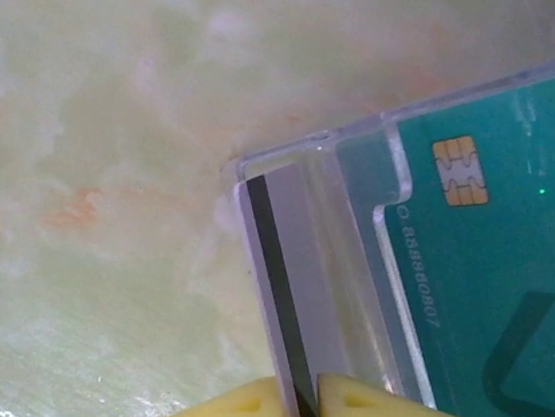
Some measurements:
1. distance from camera to the point at (137, 162)?
Close to 13.0 centimeters.
2. How much distance separates the camera from the point at (40, 282)?
The camera is 13.3 centimeters from the point at (40, 282).
3. Report the depth value at the point at (527, 172).
Roughly 7.2 centimeters.
4. I want to know how far the point at (40, 282) is from the point at (137, 162).
Just about 3.9 centimeters.
